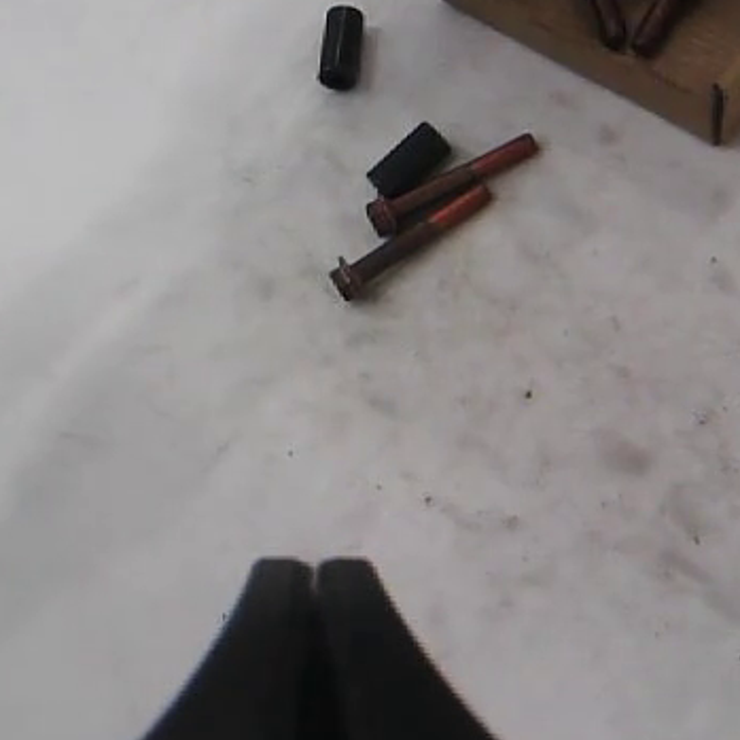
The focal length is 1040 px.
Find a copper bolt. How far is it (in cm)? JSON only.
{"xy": [389, 213], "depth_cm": 42.3}
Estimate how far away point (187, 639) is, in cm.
41.0
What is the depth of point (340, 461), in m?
0.411
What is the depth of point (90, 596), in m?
0.434
